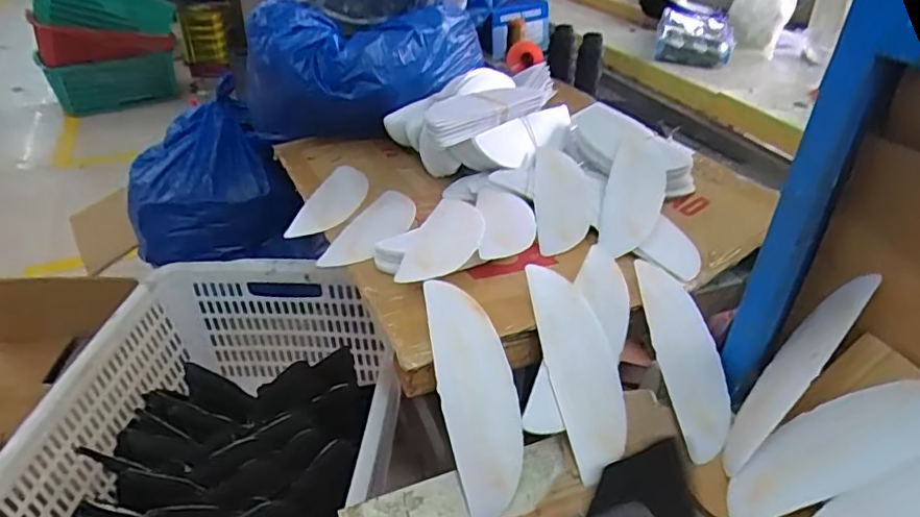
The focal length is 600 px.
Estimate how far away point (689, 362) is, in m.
0.567
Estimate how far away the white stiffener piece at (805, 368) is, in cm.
50.6
